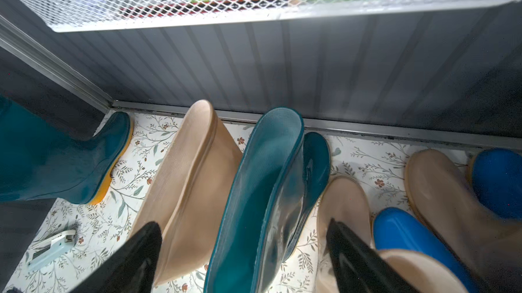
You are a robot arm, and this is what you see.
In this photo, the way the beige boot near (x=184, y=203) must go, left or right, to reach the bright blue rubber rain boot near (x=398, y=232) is right.
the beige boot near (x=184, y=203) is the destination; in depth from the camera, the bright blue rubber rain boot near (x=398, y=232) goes closer
